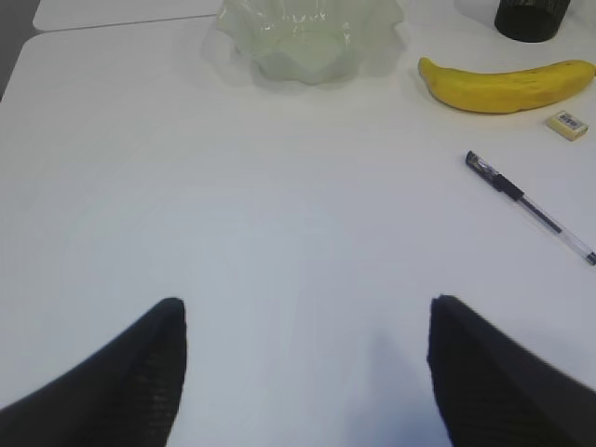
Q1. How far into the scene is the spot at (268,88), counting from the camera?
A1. About 54.6 cm.

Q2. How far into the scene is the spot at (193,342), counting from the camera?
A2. About 35.3 cm.

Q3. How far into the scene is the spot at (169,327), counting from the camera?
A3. About 10.5 cm.

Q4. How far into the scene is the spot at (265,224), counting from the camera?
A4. About 42.0 cm.

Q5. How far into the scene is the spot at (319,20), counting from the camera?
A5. About 61.7 cm.

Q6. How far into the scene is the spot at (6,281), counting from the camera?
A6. About 39.2 cm.

